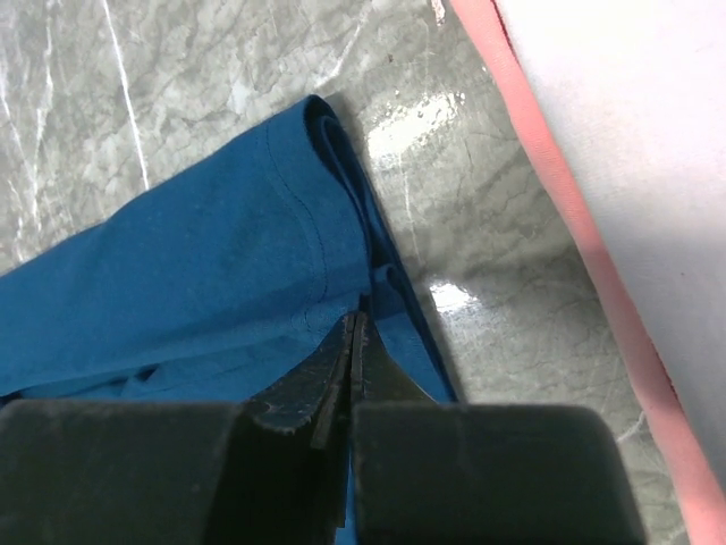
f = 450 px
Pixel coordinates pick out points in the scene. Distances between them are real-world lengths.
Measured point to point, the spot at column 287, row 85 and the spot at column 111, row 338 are 17.3 centimeters apart.
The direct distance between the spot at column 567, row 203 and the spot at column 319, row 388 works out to 8.7 centimeters.
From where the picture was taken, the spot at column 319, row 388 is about 8.5 centimeters away.
